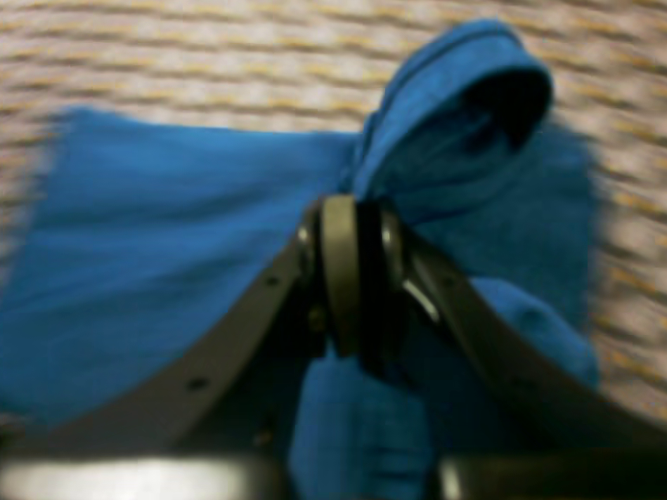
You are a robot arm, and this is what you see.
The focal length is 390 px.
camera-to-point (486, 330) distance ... 6.7 centimetres
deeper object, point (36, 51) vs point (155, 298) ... point (36, 51)
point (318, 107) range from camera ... 22.4 centimetres
